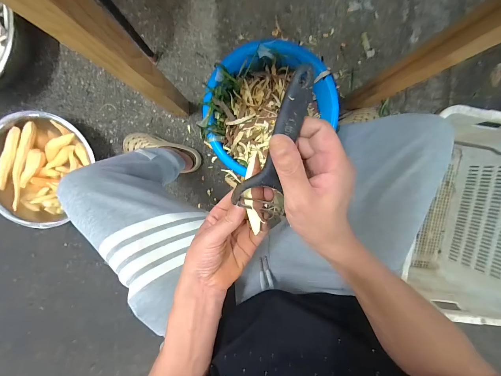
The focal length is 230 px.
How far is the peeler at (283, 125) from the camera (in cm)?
21.8
